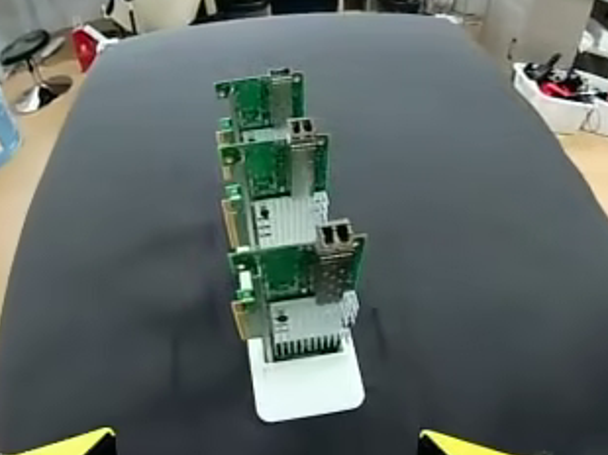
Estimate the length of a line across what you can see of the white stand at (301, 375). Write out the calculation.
Physical span ≈ 8.1 cm
Edges: (251, 383), (358, 367)
Apparent span = sqrt((358 - 251)^2 + (383 - 367)^2) = 108 px
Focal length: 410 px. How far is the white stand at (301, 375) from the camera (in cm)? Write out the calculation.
Distance = focal length * physical span / apparent span = 410 * 8.1 / 108 = 30.8 cm
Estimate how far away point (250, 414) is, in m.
0.294
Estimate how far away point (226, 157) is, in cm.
23.1
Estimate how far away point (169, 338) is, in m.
0.331
